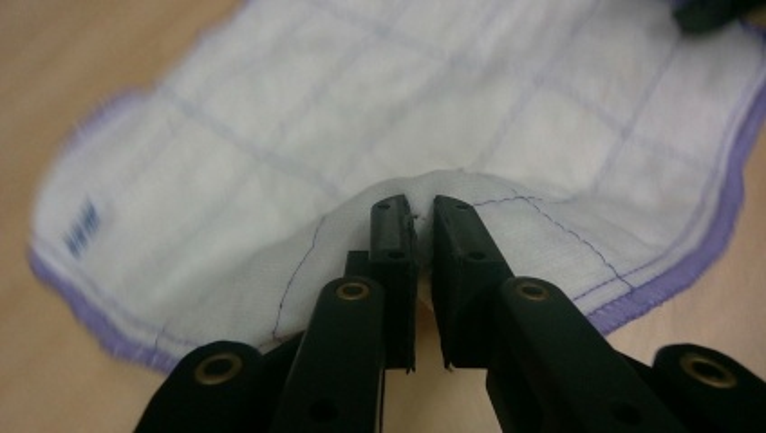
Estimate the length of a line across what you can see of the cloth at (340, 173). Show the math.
Physical size ≈ 32.5 cm
Edge pixels: (38, 199), (755, 138)
Apparent size = sqrt((755 - 38)^2 + (199 - 138)^2) = 720 px
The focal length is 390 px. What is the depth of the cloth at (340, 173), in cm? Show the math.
Distance = focal length * physical size / apparent size = 390 * 32.5 / 720 = 17.6 cm
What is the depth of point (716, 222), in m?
0.15
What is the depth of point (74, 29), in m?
0.23
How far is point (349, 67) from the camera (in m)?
0.20
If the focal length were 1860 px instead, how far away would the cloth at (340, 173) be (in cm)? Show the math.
Distance = focal length * physical size / apparent size = 1860 * 32.5 / 720 = 84.0 cm
